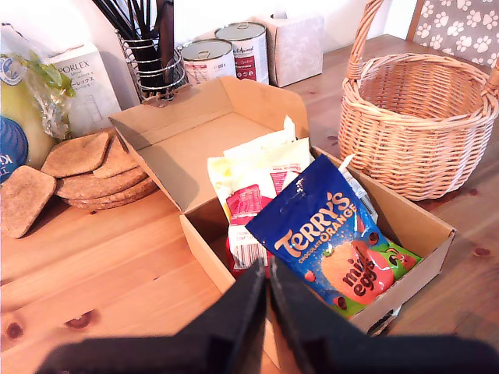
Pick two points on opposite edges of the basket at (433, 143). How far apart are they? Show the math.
Actual span ≈ 18.9 cm
Edges: (347, 73), (484, 148)
Span in the image = √((484 − 347)² + (148 − 73)²) = 156 px
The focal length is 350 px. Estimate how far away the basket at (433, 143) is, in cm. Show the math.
Distance from the camera = focal length × actual span ÷ span in the image = 350 × 18.9 ÷ 156 = 42.4 cm
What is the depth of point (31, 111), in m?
0.525
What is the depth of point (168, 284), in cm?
39.7
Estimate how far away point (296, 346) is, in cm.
8.1
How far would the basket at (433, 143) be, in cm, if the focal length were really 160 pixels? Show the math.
Distance from the camera = focal length × actual span ÷ span in the image = 160 × 18.9 ÷ 156 = 19.4 cm
